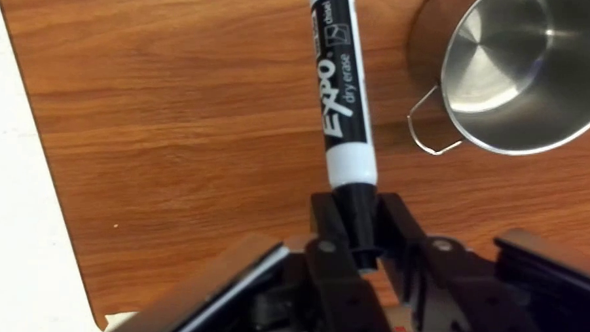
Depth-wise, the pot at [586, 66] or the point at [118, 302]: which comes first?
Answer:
pot at [586, 66]
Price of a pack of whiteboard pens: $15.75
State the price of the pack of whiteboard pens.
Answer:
$15.75
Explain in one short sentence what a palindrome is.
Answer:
A palindrome is a word or phrase that reads the same backwards as forwards.
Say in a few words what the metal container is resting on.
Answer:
On the wood-grain surface
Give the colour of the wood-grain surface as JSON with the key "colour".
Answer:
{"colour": "brown"}
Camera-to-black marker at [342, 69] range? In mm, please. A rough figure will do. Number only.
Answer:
164
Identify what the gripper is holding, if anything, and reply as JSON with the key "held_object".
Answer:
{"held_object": "dry erase marker"}
